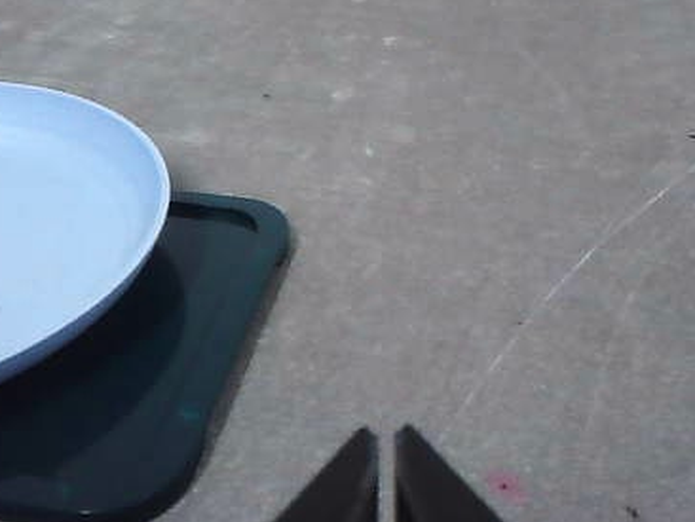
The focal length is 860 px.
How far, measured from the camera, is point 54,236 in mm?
338

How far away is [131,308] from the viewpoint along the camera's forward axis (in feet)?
1.02

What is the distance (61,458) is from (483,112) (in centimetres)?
28.7

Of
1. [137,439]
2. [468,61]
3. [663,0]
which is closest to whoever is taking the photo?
[137,439]

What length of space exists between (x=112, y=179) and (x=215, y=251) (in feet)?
0.18

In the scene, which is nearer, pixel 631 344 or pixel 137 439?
pixel 137 439

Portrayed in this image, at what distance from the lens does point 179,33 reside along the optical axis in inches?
20.87

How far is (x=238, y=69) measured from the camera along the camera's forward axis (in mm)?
489

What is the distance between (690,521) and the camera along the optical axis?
0.25m

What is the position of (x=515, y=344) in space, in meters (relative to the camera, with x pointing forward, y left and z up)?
(0.307, -0.061, -0.030)

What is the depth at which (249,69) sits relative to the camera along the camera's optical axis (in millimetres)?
489

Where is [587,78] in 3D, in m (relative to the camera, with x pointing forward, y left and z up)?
(0.493, -0.140, 0.106)

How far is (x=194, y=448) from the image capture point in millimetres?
257

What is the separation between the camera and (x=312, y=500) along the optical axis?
0.325 feet

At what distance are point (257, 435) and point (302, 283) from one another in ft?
0.26

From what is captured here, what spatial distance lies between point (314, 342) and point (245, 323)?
2.5cm

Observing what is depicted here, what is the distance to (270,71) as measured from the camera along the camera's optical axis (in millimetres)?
490

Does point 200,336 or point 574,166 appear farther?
point 574,166

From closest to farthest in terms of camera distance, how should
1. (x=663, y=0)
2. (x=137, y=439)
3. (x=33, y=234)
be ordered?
1. (x=137, y=439)
2. (x=33, y=234)
3. (x=663, y=0)

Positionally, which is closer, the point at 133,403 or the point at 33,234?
the point at 133,403

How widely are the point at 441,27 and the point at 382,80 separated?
0.09 m

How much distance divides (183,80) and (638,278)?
0.27m

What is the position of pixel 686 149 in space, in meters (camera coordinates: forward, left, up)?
(0.427, -0.171, 0.057)
